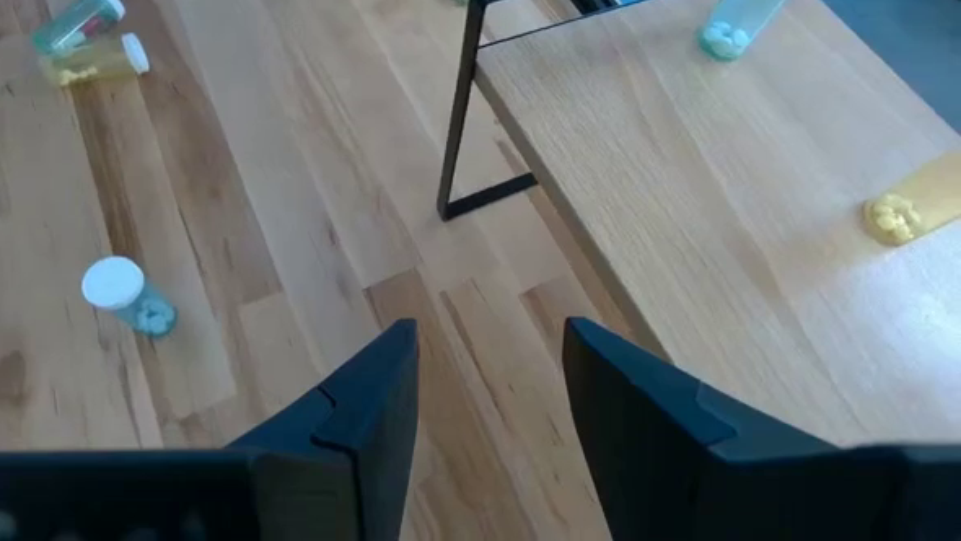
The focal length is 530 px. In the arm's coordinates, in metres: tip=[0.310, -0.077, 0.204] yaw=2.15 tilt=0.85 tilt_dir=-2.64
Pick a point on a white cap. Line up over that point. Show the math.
White cap: at (111, 282)
Going straight down, the gripper lands at: (434, 457)
Offset right in the image ≈ -0.167 m
Offset up in the image ≈ 0.071 m
Image right, in the arm's axes = (cos(yaw), sin(yaw)) = (cos(2.15), sin(2.15)) = (-0.547, 0.837)
Image up, in the arm's axes = (-sin(yaw), cos(yaw)) = (-0.837, -0.547)
Move = offset right · image right + offset up · image up = -0.167 · (-0.547, 0.837) + 0.071 · (-0.837, -0.547) = (0.032, -0.179) m
New position = tip + move = (0.310, -0.077) + (0.032, -0.179) = (0.342, -0.256) m
Distance to move = √(0.032² + (-0.179)²) = 0.182 m
Lined up before moving (within 0.02 m)? 0.182 ≥ 0.02, so no
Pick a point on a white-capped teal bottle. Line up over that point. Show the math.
White-capped teal bottle: at (724, 38)
Going straight down, the gripper lands at: (434, 457)
Offset right in the image ≈ 0.122 m
Offset up in the image ≈ 0.169 m
Image right, in the arm's axes = (cos(yaw), sin(yaw)) = (cos(2.15), sin(2.15)) = (-0.547, 0.837)
Image up, in the arm's axes = (-sin(yaw), cos(yaw)) = (-0.837, -0.547)
Move = offset right · image right + offset up · image up = 0.122 · (-0.547, 0.837) + 0.169 · (-0.837, -0.547) = (-0.208, 0.010) m
New position = tip + move = (0.310, -0.077) + (-0.208, 0.010) = (0.102, -0.067) m
Distance to move = √((-0.208)² + 0.010²) = 0.208 m
Lined up before moving (within 0.02 m)? 0.208 ≥ 0.02, so no
